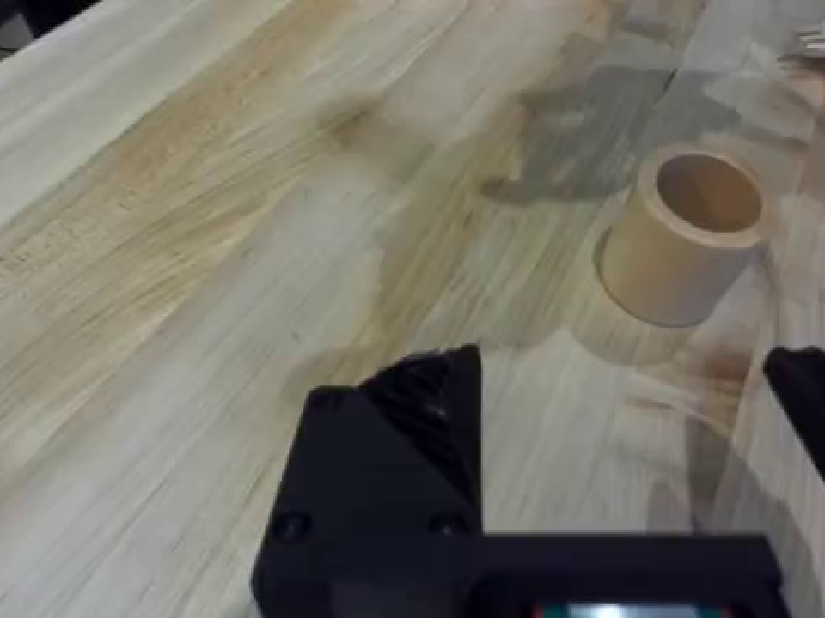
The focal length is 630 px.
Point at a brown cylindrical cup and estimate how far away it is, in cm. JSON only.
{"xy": [684, 237], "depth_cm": 24.2}
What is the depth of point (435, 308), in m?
0.277
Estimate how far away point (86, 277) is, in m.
0.267
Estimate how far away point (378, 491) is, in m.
0.097
